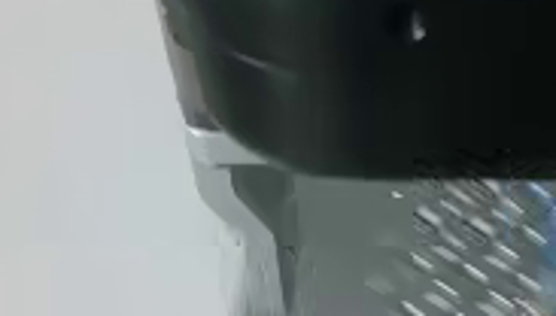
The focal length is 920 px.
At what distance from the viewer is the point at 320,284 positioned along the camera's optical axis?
33.7 centimetres

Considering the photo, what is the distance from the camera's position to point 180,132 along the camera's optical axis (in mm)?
380

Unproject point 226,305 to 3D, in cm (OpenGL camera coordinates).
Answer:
(-1.9, -5.3, -33.5)

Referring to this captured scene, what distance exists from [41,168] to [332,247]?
120 millimetres

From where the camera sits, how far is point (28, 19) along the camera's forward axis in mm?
418

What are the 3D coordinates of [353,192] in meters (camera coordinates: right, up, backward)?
(0.029, -0.013, -0.356)

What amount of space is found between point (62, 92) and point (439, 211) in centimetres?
16.2

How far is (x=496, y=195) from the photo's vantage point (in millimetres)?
350

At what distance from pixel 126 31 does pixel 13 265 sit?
115 mm

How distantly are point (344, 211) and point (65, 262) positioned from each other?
10.5cm

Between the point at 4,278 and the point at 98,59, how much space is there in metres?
0.104

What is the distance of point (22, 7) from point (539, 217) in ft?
0.779

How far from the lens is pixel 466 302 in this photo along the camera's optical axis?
0.328 m

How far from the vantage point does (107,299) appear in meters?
0.341

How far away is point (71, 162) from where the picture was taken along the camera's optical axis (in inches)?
14.80

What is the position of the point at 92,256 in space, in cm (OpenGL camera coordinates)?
(-6.8, -3.7, -35.1)

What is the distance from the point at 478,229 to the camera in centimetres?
34.4

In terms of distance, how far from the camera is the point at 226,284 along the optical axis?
0.340 metres
